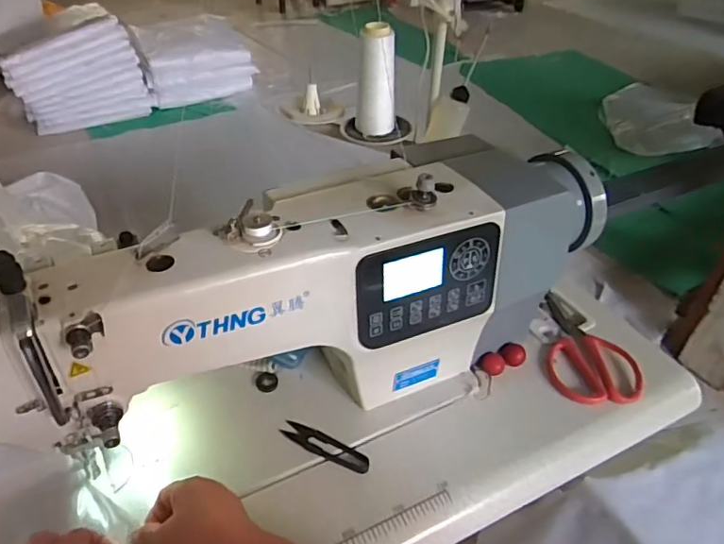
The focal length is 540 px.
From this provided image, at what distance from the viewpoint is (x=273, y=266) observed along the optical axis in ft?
1.442

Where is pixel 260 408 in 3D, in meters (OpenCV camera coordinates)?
(-0.114, 0.150, 0.598)

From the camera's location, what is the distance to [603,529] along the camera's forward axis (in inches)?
31.13

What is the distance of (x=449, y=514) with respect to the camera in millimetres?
522

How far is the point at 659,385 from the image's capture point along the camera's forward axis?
64.2cm

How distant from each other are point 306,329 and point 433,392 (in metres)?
0.222

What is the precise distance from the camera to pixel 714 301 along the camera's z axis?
5.072 feet

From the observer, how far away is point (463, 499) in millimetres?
531

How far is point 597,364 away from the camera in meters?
0.664

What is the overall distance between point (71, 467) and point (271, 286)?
286 millimetres

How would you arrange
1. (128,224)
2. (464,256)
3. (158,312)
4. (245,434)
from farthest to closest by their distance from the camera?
(128,224)
(245,434)
(464,256)
(158,312)

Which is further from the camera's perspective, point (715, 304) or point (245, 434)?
point (715, 304)

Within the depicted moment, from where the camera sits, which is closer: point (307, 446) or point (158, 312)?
point (158, 312)

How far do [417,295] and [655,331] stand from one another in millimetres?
1620

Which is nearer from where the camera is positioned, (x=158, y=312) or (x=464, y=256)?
(x=158, y=312)

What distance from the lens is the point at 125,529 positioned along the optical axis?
481 millimetres

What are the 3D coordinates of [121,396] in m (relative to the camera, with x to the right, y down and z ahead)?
(-0.198, 0.101, 0.436)

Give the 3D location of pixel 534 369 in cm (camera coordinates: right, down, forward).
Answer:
(20.3, 11.5, 65.8)

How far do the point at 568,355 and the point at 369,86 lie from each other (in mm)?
507

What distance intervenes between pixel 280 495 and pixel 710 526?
1.917 feet

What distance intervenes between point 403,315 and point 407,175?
141 mm

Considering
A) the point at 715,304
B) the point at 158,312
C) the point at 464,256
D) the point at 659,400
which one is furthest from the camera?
the point at 715,304

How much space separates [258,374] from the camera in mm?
630
